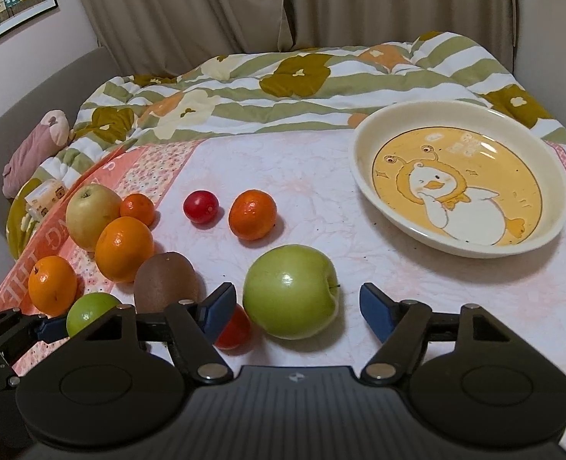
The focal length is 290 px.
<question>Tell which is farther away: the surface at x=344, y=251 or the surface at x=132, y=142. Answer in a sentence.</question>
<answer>Of the surface at x=344, y=251 and the surface at x=132, y=142, the one with the larger depth is the surface at x=132, y=142.</answer>
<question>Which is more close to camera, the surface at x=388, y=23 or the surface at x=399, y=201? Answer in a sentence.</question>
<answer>Comparing the surface at x=388, y=23 and the surface at x=399, y=201, the smaller distance from the camera belongs to the surface at x=399, y=201.</answer>
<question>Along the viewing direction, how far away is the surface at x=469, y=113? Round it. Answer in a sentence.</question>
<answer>The z-distance from the camera to the surface at x=469, y=113 is 24 centimeters.</answer>
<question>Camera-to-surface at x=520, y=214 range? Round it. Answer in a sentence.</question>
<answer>The camera sees the surface at x=520, y=214 at a depth of 17 centimeters.</answer>
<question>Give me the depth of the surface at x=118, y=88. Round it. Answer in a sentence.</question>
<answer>From the lens, the surface at x=118, y=88 is about 110 centimeters away.</answer>
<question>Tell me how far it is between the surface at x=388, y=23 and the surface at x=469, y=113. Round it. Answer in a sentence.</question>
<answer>The estimated distance from the surface at x=469, y=113 to the surface at x=388, y=23 is 109 centimeters.</answer>
